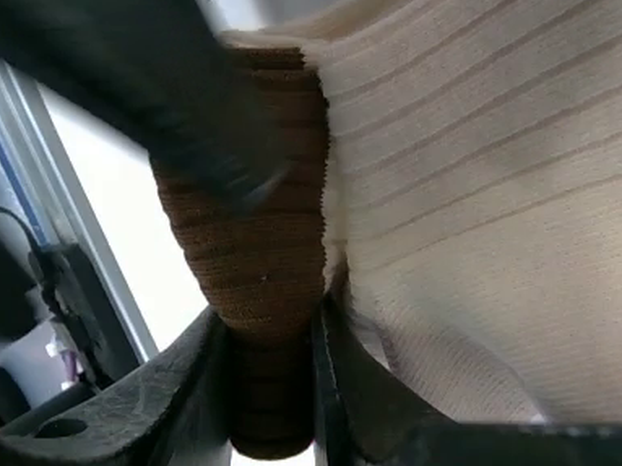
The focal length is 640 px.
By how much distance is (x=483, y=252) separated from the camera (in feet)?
0.35

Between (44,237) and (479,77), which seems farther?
(44,237)

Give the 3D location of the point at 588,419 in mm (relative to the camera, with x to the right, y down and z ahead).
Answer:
(46, 31, 106)

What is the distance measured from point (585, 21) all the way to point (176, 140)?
55mm

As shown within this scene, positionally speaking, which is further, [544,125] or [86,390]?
[86,390]

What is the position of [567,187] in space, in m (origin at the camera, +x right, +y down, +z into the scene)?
(0.037, -0.007, 0.093)

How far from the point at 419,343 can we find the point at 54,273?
248 millimetres

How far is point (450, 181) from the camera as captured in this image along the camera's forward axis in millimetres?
107

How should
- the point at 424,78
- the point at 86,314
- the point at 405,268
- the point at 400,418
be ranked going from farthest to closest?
1. the point at 86,314
2. the point at 405,268
3. the point at 424,78
4. the point at 400,418

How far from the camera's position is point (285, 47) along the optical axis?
4.46 inches

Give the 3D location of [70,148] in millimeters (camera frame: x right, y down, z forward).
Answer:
(-98, -34, 256)

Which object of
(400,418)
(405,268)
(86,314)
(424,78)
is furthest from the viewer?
(86,314)

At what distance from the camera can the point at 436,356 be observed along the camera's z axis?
0.13 meters

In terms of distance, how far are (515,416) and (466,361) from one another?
0.58 inches

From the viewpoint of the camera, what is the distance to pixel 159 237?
0.23 meters

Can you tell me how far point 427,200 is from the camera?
0.366 feet

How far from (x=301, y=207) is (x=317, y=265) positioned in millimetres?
12

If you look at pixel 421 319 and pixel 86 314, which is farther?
pixel 86 314

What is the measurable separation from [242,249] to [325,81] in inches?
1.33

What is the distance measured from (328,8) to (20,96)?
0.665 feet

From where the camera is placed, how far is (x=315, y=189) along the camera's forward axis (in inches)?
4.68

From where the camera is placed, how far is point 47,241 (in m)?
0.32

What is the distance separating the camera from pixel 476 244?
108 mm
